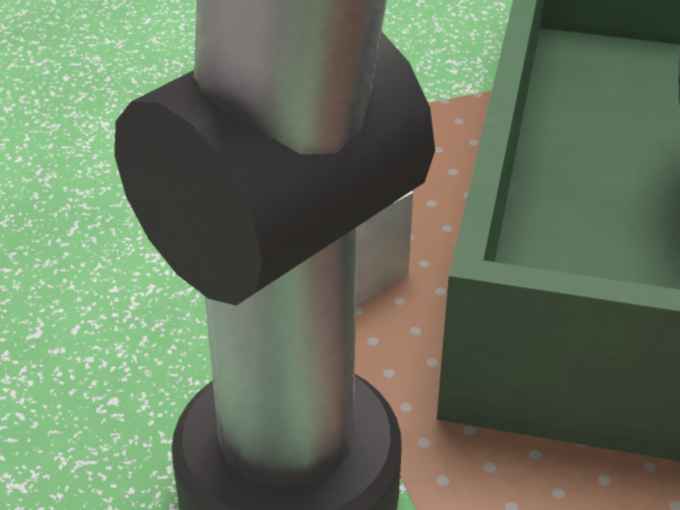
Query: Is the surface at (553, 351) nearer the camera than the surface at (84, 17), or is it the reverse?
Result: the surface at (553, 351)
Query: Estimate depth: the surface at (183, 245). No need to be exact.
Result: around 33 cm
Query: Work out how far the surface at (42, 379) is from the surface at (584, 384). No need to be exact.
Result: around 21 cm
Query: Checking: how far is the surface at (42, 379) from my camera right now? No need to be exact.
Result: around 48 cm
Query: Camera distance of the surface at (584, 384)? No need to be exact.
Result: around 44 cm
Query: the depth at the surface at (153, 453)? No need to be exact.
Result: around 46 cm
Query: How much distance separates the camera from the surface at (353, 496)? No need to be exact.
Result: around 40 cm
